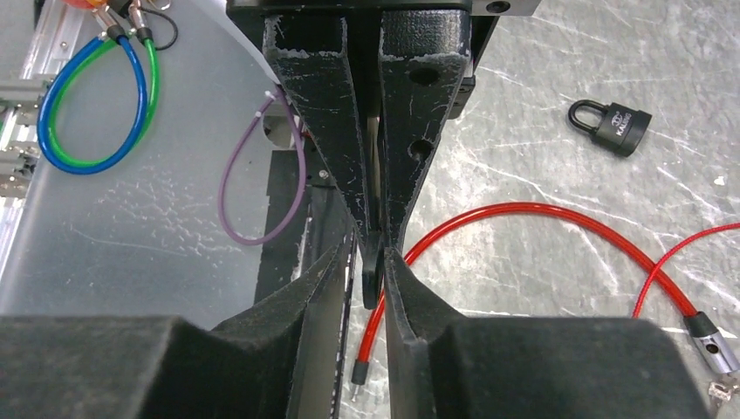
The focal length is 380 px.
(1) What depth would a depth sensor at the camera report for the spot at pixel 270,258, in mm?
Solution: 491 mm
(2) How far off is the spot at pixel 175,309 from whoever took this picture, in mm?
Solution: 491 mm
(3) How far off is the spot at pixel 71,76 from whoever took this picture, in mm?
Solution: 590 mm
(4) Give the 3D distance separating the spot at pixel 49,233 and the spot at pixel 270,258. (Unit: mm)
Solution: 340 mm
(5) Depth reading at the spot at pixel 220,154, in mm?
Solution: 537 mm
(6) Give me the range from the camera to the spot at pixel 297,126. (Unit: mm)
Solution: 527 mm
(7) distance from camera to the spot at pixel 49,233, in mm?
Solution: 541 mm
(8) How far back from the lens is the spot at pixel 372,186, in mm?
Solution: 146 mm
